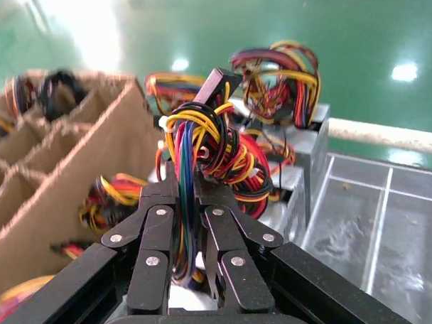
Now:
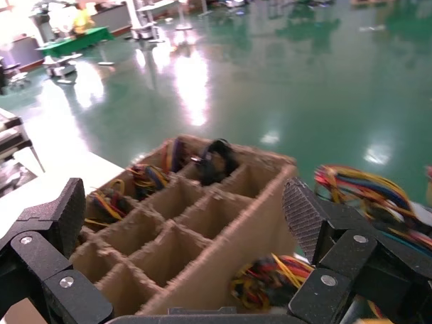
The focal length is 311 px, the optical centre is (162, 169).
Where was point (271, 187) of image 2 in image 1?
[109, 111]
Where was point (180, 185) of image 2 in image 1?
[28, 126]
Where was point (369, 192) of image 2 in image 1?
[188, 94]
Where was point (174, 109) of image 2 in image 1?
[68, 50]
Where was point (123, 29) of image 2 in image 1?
out of view
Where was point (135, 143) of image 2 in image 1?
hidden
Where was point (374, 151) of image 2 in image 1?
hidden
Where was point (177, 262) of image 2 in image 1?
hidden
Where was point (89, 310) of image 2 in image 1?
on the gripper
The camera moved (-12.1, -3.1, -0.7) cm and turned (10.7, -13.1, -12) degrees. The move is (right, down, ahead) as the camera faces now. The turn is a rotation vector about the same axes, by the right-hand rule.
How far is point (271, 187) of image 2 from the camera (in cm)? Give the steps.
Same point in image 1: (109, 111)
Lens distortion: small
Corrected for the turn = (109, 111) rotated by (-10.7, 13.1, 12) degrees = (187, 168)
Parallax in x = 187 − 271 = -84 px
Pixels from centre = 187 − 162 = 25 px
Depth = (focal length × move right − pixels from centre × move ahead) / parallax = (311 × (-12.1) − 25 × (-0.7)) / (-84) = (-3763.1 − (-17.5)) / (-84) = -3745.6 / (-84) = 44.6 cm
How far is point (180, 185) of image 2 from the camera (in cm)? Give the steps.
Same point in image 1: (28, 126)
Lens distortion: small
Corrected for the turn = (28, 126) rotated by (-10.7, 13.1, 12) degrees = (112, 167)
Parallax in x = 112 − 180 = -68 px
Pixels from centre = 112 − 162 = -50 px
Depth = (focal length × move right − pixels from centre × move ahead) / parallax = (311 × (-12.1) − (-50) × (-0.7)) / (-68) = (-3763.1 − 35) / (-68) = -3798.1 / (-68) = 55.9 cm
